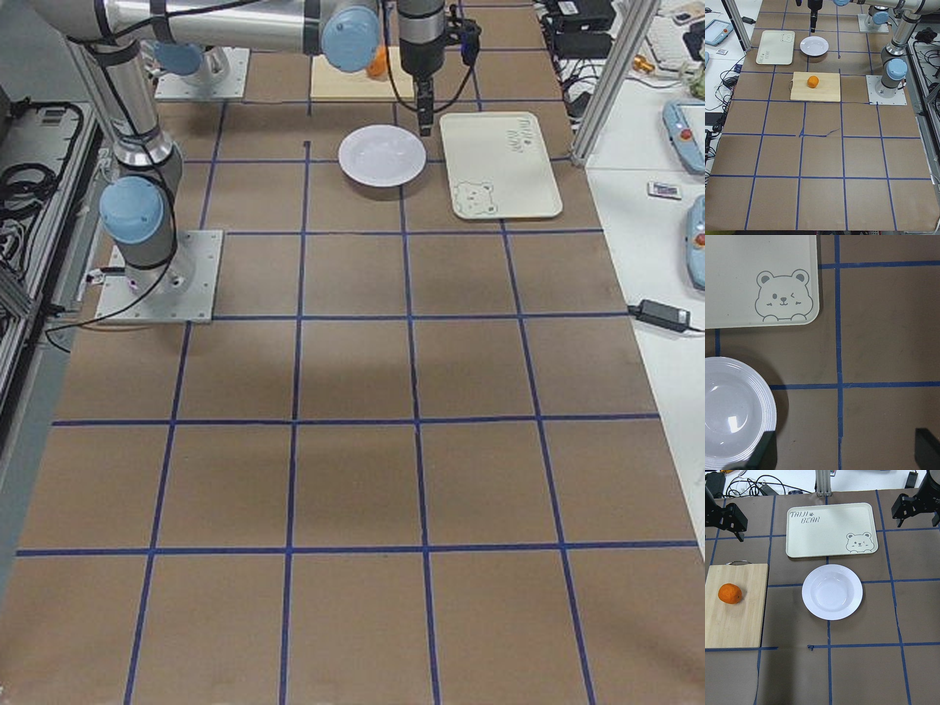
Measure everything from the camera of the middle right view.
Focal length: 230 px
(1) Sideways, where's the empty white round plate at x=718, y=413 compared to the fingertips (centimeters)?
Solution: 22.9 centimetres to the left
(2) Would the hand remain short of the empty white round plate at x=718, y=413 following a 10 centimetres forward move along its axis?
Solution: yes
